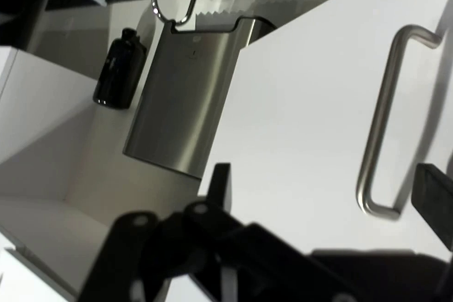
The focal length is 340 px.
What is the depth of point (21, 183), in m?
1.188
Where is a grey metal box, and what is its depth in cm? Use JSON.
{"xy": [181, 99], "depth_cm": 81.4}
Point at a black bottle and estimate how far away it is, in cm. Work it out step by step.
Position in the image: (121, 72)
Opposite edges: (109, 107), (136, 30)
Size in pixels = sqrt((136 - 109)^2 + (107 - 30)^2) = 82 px
Actual size: about 30.5 cm
Depth = focal length * actual size / size in pixels = 340 * 30.5 / 82 = 126.5 cm
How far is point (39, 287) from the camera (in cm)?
60.2
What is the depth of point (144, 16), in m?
1.383
